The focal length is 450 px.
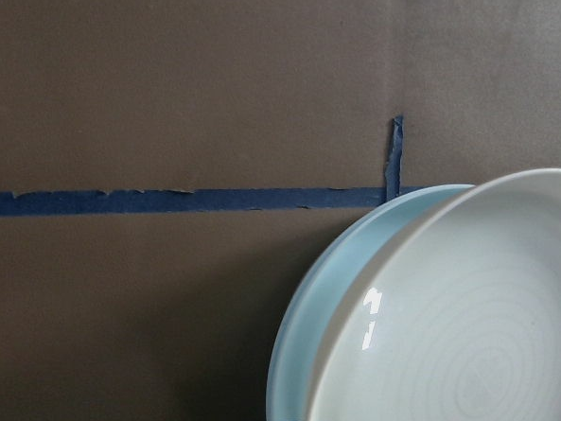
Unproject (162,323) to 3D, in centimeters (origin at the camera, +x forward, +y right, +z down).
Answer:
(19.2, -5.1, 4.9)

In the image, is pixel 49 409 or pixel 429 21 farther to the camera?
pixel 429 21

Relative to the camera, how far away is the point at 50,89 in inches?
6.81

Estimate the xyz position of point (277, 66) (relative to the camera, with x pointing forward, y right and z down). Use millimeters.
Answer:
(199, -1, -64)

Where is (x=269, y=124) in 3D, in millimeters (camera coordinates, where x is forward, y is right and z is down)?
(200, -5, -39)

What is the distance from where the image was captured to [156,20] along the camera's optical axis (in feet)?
0.601

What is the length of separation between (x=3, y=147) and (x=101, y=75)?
47mm

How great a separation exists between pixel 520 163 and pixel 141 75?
199mm

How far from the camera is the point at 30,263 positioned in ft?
0.572

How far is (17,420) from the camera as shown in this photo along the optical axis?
176 millimetres

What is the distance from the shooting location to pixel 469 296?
7.47 inches

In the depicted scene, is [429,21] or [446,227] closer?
[446,227]

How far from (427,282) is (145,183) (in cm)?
12.3

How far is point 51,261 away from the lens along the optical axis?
0.177 m

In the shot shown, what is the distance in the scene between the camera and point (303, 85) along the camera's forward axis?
0.668 ft

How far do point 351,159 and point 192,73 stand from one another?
8.2 cm

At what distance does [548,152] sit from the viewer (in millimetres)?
249

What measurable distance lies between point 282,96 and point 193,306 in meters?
0.102

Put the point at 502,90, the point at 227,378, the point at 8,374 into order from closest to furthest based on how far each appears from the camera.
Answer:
the point at 8,374, the point at 227,378, the point at 502,90

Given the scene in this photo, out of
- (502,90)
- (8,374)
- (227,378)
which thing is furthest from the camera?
(502,90)

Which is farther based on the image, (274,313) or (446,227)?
(274,313)

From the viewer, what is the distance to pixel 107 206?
18.2cm

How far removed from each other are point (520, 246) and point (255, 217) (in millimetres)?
115
